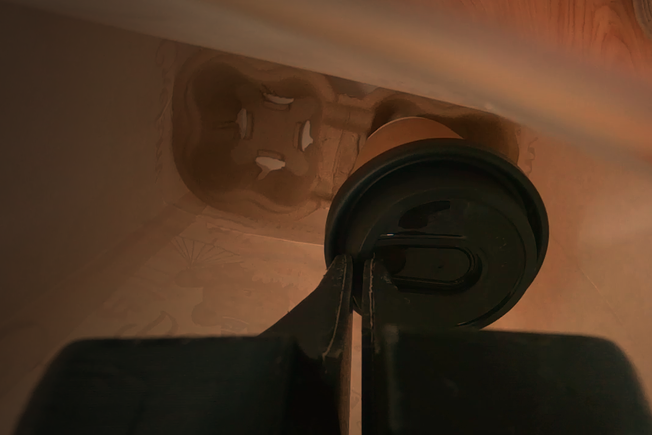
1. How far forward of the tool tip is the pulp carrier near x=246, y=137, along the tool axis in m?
0.150 m
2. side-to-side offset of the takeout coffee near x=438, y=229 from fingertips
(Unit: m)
Right 0.029 m
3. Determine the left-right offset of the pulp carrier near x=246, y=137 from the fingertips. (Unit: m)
Left 0.081 m
